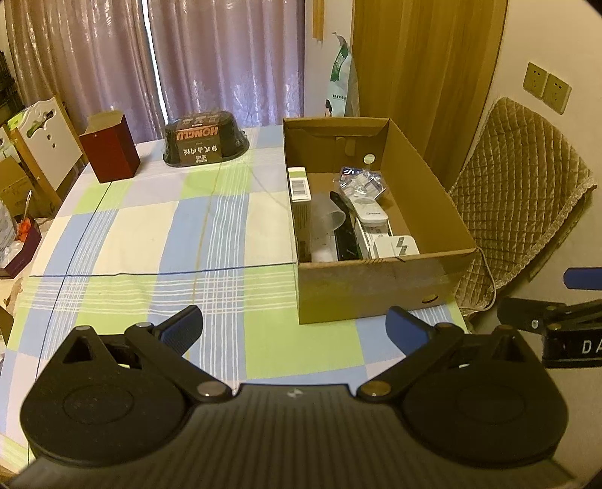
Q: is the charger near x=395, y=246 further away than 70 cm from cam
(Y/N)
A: N
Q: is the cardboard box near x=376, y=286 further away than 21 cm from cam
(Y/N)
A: Y
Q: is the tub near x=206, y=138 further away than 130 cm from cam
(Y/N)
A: N
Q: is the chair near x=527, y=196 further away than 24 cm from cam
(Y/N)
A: Y
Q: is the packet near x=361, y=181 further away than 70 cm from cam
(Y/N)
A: N
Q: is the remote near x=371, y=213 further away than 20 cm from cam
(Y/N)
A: Y
